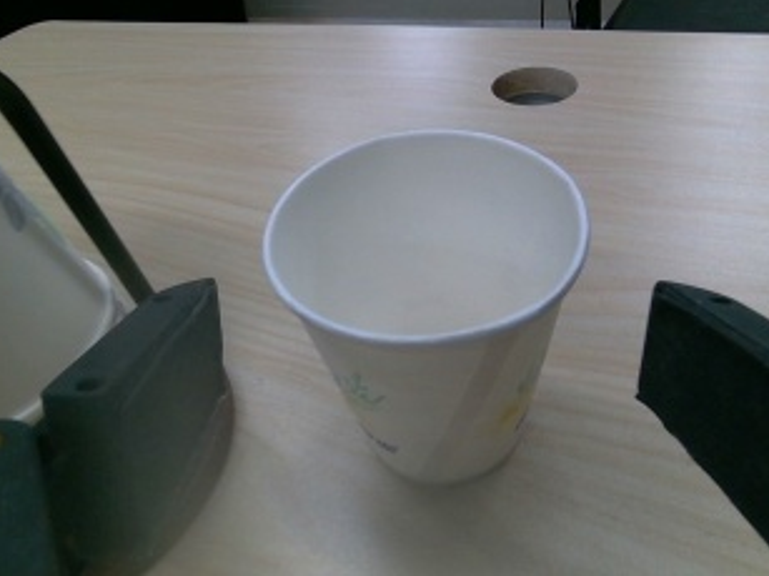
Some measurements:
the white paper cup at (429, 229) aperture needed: 2.6 inches.
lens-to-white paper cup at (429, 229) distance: 6.2 inches.
